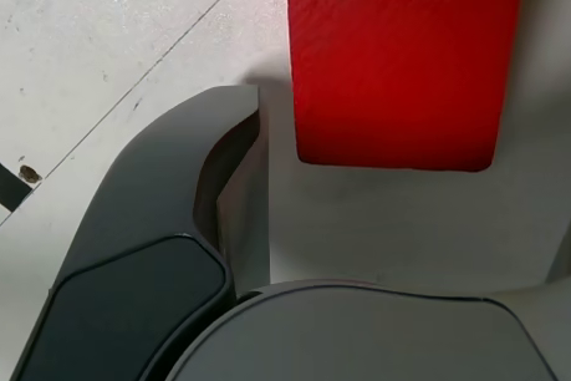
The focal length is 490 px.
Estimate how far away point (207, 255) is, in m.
0.074
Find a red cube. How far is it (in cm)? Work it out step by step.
Position in the image: (402, 52)
Endpoints: (290, 48), (510, 56)
Size in pixels = √((510 - 290)² + (56 - 48)²) = 220 px
Actual size ≈ 4.0 cm
Distance = focal length × actual size / size in pixels = 490 × 4.0 / 220 = 8.9 cm
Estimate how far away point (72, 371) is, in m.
0.061
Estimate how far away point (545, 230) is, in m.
0.145
